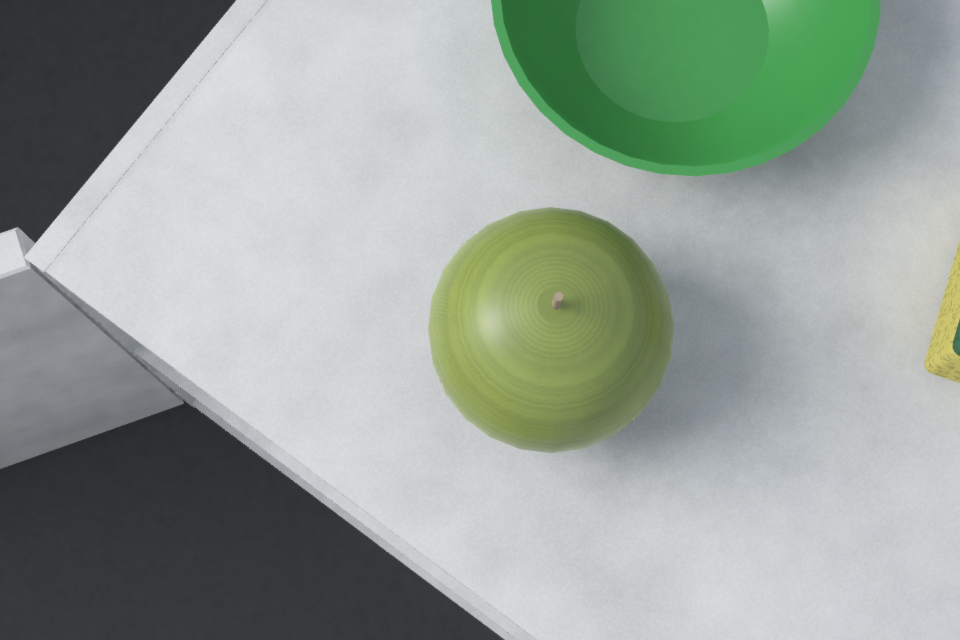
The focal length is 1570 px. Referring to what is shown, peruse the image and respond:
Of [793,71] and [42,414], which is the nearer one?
[793,71]

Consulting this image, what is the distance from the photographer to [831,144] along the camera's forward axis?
0.496 meters

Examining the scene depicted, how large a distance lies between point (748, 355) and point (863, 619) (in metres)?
0.085

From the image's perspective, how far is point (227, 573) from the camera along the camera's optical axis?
73.3 cm

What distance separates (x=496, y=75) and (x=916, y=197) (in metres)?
0.138

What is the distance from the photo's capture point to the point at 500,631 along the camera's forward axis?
720mm

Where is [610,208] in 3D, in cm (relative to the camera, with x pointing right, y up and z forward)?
(4.1, 3.5, 49.1)

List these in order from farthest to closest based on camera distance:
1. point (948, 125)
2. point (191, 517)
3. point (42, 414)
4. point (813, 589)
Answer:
point (191, 517) > point (42, 414) > point (948, 125) > point (813, 589)

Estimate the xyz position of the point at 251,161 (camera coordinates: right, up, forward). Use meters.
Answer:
(-0.072, 0.050, 0.494)

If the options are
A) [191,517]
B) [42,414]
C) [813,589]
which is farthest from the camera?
[191,517]

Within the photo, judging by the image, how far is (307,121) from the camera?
49.7 centimetres

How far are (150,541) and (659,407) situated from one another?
341mm

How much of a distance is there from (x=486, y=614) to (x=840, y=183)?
21.4cm

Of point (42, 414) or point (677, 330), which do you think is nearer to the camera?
point (677, 330)

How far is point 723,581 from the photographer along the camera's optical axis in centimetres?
46.7

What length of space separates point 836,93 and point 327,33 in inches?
6.33

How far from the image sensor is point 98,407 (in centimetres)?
69.3

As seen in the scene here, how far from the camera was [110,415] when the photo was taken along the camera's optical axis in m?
0.716

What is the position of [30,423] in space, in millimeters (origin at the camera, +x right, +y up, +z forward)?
(-193, -45, 676)

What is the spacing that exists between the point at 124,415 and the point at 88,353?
0.127 metres

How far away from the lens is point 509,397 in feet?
1.388

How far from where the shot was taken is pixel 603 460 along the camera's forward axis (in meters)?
0.475
